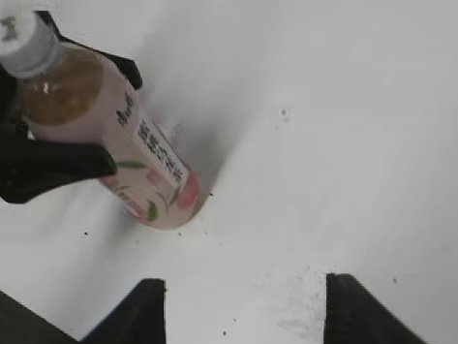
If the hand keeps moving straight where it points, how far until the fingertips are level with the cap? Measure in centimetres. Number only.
15.5

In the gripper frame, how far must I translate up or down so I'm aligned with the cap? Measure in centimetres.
up 5.1

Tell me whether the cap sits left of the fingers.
Yes.

